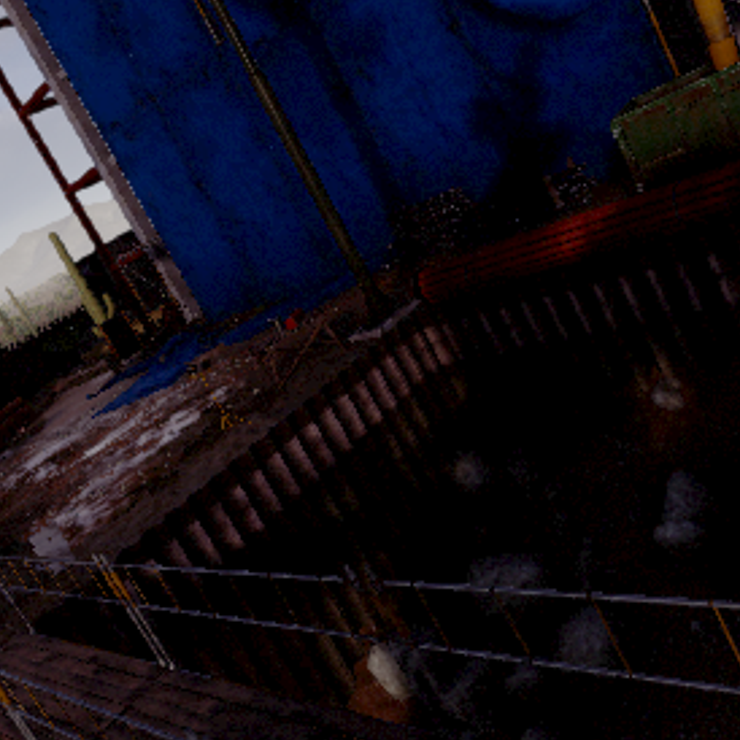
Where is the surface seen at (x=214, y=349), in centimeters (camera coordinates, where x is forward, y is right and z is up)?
(2727, -506, 64)

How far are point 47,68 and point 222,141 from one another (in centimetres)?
1194

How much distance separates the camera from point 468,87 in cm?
2159

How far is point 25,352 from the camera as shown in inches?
1690

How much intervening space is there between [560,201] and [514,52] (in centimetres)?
362

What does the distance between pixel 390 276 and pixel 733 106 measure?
990 cm

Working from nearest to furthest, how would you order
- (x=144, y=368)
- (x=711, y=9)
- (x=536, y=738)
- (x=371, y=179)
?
1. (x=536, y=738)
2. (x=711, y=9)
3. (x=371, y=179)
4. (x=144, y=368)

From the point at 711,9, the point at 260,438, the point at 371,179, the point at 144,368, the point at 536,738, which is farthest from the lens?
the point at 144,368

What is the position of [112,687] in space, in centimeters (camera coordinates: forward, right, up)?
(893, -275, -335)

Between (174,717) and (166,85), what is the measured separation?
24.4 metres

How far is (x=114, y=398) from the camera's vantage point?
28.5 meters

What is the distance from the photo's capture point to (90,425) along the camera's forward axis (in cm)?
2583

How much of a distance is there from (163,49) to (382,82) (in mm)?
8646

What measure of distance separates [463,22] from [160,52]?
11407 mm

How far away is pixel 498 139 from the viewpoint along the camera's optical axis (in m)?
21.8

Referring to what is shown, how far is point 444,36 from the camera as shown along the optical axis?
69.7ft

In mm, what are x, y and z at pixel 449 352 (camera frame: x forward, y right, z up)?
(18127, 1566, 364)

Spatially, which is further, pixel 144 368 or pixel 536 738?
pixel 144 368

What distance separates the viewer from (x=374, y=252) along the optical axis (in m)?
26.4

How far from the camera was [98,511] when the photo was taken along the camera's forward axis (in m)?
16.0

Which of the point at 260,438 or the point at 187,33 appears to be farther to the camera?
the point at 187,33

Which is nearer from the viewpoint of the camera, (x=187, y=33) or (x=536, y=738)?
(x=536, y=738)

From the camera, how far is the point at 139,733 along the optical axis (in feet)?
25.9
